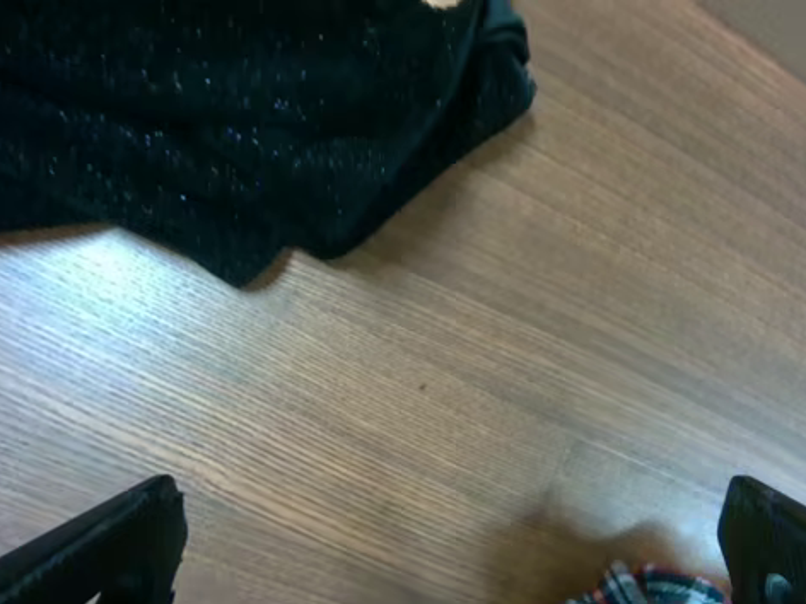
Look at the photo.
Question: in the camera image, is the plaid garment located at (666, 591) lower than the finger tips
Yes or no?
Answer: yes

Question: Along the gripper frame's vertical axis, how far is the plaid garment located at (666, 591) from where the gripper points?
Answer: 18.8 cm down

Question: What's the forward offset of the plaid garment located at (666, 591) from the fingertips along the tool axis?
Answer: 12.3 cm

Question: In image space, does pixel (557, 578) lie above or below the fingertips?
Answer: below

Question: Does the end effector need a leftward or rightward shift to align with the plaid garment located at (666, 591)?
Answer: right

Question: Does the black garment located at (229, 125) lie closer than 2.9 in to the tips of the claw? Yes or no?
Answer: no

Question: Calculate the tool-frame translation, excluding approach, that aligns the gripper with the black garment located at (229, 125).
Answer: 8.6 cm left and 4.2 cm up

